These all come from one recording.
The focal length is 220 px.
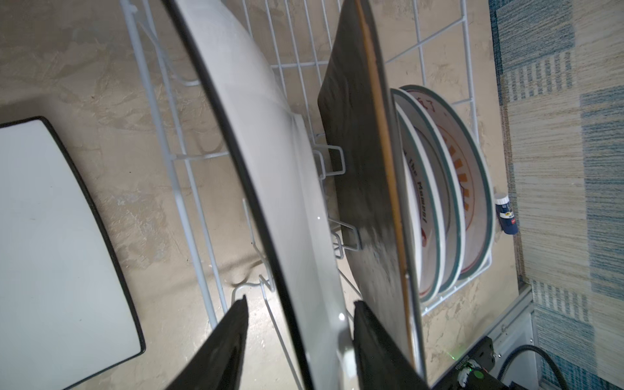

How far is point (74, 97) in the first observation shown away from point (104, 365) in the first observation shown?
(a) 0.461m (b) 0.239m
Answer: b
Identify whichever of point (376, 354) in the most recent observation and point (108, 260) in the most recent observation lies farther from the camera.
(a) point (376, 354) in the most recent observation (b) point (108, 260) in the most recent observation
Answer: b
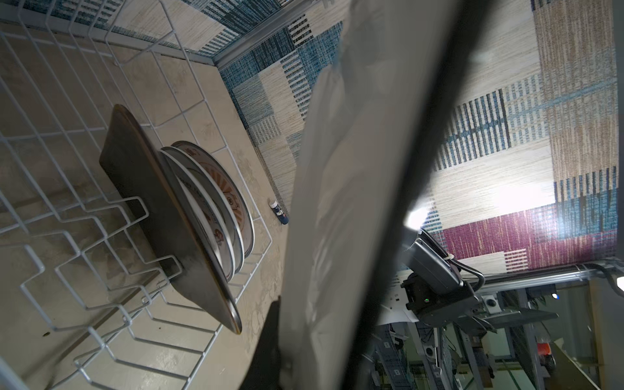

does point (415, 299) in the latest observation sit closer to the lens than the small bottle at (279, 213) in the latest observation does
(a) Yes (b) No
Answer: a
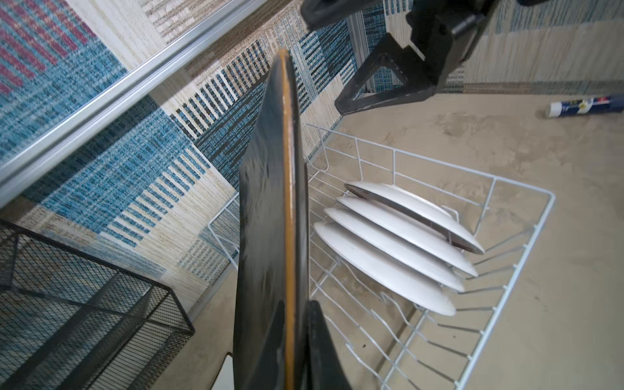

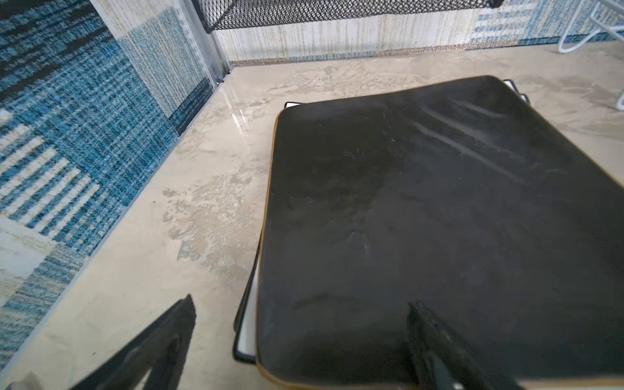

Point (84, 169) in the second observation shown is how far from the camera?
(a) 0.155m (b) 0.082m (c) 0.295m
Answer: c
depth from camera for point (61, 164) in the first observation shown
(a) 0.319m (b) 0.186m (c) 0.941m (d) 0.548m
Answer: b
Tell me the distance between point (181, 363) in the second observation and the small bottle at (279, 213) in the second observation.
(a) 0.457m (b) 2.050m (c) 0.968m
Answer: a
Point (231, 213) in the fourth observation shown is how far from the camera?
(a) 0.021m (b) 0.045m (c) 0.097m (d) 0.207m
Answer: d
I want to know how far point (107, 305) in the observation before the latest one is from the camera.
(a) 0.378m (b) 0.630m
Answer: a
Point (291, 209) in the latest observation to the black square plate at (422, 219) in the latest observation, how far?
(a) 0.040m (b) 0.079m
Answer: b
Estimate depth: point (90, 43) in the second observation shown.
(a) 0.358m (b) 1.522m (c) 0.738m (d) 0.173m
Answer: a
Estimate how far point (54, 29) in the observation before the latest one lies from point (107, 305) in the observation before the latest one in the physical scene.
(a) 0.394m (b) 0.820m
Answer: a
